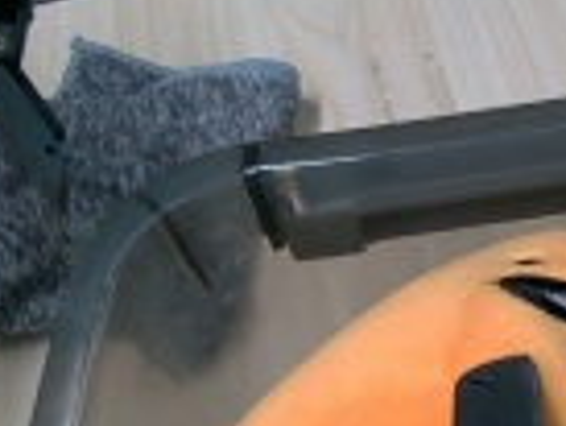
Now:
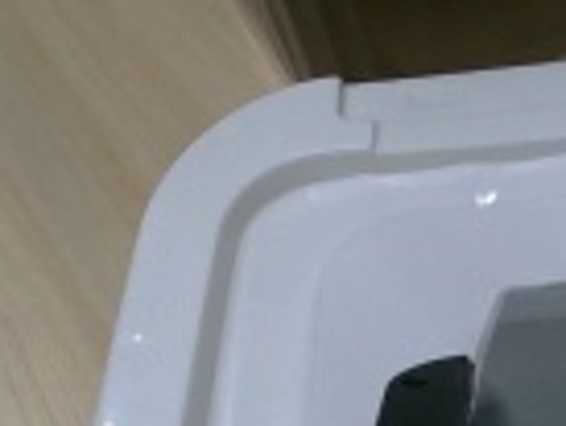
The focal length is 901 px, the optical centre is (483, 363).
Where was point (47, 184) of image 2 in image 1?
out of view
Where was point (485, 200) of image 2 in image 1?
out of view
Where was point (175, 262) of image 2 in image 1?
out of view
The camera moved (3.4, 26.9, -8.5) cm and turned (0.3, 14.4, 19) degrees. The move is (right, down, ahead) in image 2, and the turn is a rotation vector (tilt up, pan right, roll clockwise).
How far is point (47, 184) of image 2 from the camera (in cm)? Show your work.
In image 1: out of view, so can't triangulate
Depth by eye ≈ 26.1 cm
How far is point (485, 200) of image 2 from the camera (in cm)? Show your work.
In image 1: out of view, so can't triangulate
Depth by eye ≈ 17.8 cm
